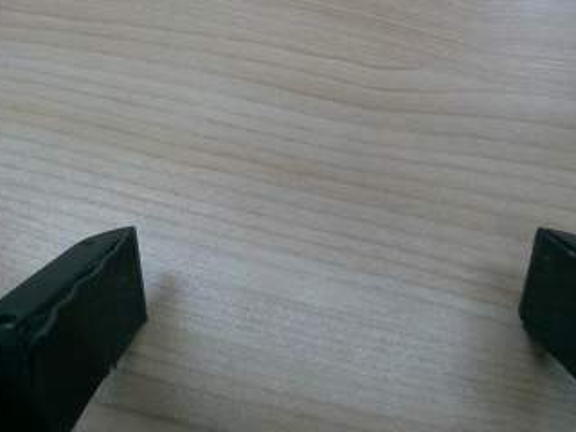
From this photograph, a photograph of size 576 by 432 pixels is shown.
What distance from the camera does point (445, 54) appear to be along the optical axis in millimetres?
134

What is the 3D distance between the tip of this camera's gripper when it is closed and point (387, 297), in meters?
0.025

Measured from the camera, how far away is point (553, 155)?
0.114 metres

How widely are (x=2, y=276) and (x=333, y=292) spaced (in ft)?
0.279

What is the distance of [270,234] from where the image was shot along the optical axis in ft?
0.343

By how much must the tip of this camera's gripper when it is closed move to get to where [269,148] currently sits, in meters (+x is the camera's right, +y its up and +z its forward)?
(-0.017, 0.027, 0.005)

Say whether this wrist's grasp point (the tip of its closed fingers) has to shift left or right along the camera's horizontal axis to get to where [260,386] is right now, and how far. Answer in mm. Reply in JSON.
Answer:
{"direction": "left", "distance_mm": 17}

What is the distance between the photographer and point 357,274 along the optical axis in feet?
0.324

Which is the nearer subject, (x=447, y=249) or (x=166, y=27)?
(x=447, y=249)

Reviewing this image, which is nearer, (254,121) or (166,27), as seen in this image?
(254,121)

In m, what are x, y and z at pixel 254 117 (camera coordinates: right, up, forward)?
(-0.010, 0.031, 0.123)

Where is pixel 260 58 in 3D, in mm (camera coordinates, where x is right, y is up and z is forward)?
(-10, 54, 135)

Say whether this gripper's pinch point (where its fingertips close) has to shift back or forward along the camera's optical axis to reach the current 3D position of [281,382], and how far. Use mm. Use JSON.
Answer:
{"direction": "back", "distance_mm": 24}

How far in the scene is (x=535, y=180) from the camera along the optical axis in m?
0.110

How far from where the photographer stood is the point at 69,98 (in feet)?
0.424

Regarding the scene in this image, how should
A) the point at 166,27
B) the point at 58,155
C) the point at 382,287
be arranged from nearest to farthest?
the point at 382,287 → the point at 58,155 → the point at 166,27

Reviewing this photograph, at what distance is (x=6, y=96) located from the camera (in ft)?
0.427

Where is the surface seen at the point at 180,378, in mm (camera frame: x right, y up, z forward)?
(-24, -37, 89)

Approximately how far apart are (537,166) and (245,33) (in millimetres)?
106

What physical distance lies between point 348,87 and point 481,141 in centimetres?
4.5

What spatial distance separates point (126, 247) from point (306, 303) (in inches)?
1.70

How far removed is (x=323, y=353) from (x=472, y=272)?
0.142 feet

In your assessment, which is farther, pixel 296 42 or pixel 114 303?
pixel 296 42

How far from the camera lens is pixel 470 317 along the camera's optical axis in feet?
0.305

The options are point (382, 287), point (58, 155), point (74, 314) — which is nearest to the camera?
point (74, 314)

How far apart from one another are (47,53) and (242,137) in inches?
3.19

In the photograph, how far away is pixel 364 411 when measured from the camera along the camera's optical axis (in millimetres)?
85
